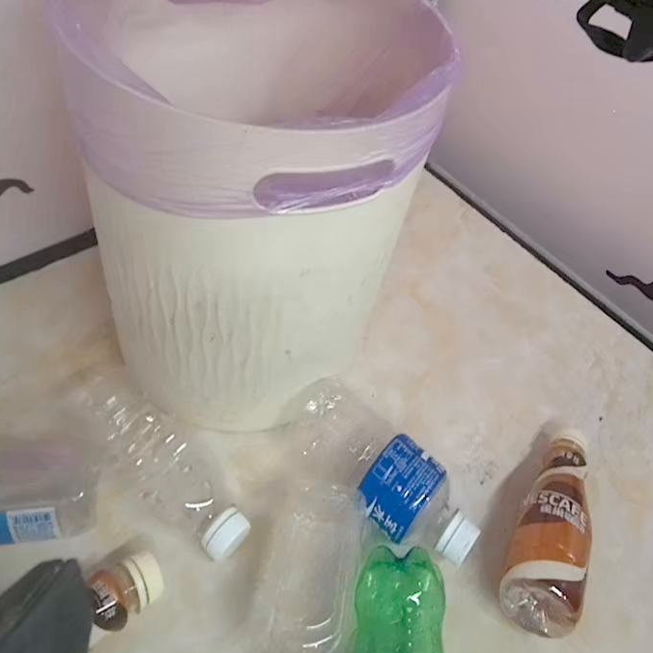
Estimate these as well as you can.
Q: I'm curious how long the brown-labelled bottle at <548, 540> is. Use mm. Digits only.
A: 161
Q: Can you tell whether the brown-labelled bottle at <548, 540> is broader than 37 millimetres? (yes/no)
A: Yes.
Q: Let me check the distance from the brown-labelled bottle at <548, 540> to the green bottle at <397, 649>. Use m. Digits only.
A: 0.135
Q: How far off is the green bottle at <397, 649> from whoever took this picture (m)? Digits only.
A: 0.407
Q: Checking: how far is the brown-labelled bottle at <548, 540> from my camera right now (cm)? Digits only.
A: 47.3
